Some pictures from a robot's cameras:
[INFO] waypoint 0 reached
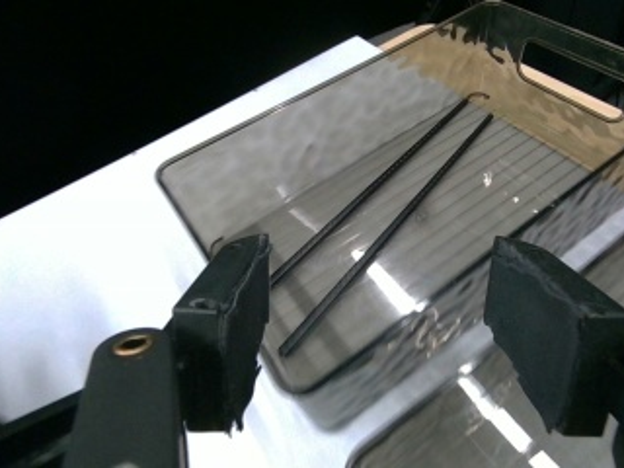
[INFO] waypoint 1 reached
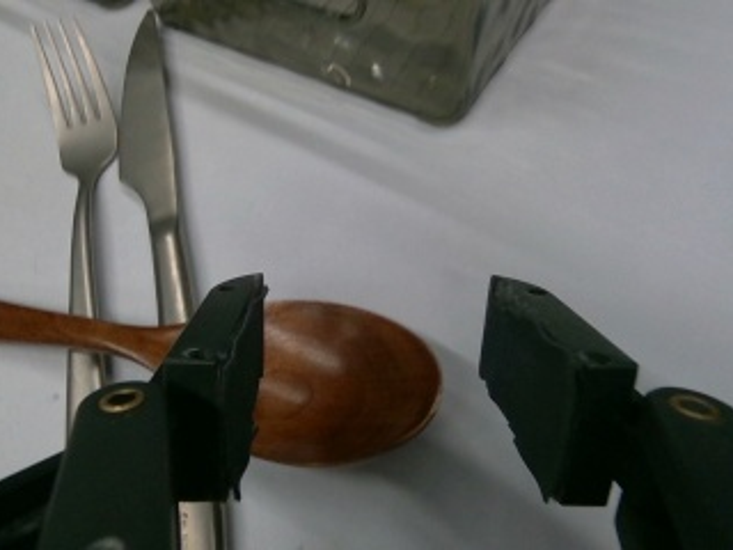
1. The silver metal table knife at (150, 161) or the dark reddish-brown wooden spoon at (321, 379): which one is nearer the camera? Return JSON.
{"result": "dark reddish-brown wooden spoon"}
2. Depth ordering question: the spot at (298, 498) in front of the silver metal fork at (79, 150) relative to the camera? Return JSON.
{"result": true}
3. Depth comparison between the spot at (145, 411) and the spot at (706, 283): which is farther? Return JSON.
{"result": "spot at (706, 283)"}
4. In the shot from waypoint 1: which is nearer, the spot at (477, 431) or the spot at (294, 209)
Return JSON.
{"result": "spot at (477, 431)"}
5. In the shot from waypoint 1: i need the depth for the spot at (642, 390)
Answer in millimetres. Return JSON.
{"result_mm": 133}
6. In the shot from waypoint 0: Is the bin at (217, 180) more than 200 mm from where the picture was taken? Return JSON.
{"result": true}
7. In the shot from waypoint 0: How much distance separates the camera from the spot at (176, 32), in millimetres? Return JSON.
{"result_mm": 501}
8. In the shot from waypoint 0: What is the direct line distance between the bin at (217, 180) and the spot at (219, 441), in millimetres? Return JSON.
{"result_mm": 149}
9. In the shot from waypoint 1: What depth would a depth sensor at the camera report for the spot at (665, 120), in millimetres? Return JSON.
{"result_mm": 173}
